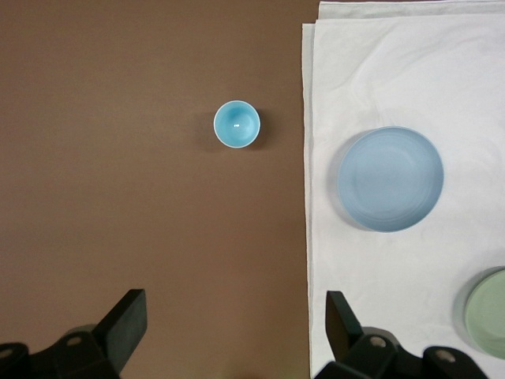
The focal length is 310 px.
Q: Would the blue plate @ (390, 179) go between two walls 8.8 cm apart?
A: no
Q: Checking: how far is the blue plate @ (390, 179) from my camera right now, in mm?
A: 581 mm
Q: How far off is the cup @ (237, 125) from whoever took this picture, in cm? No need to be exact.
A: 57 cm
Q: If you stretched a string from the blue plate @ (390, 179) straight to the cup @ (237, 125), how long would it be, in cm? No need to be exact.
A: 31 cm
